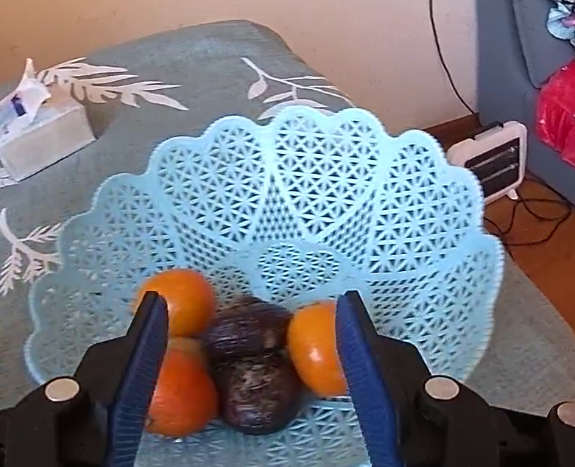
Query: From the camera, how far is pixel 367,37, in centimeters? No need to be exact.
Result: 127 cm.
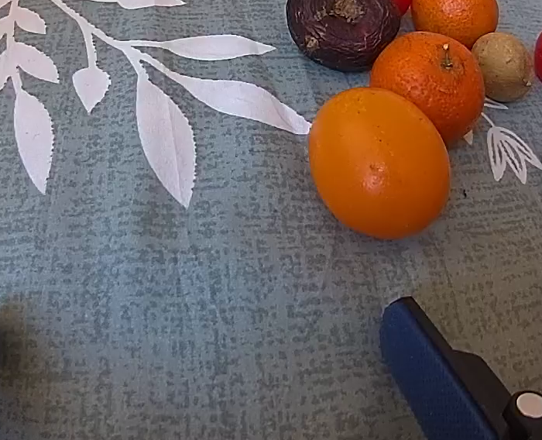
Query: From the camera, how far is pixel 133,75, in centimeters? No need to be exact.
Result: 16 cm.
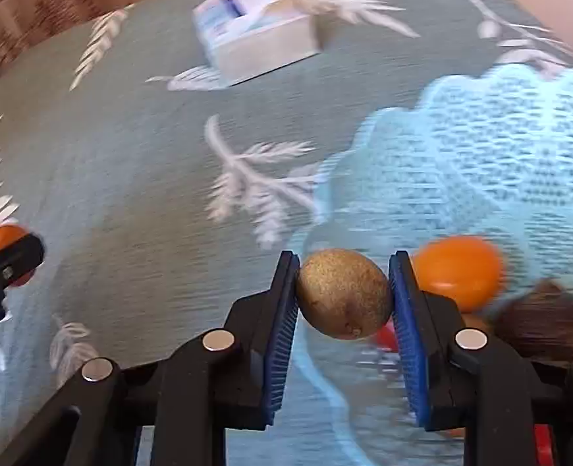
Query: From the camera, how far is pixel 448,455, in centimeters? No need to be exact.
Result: 12 cm.
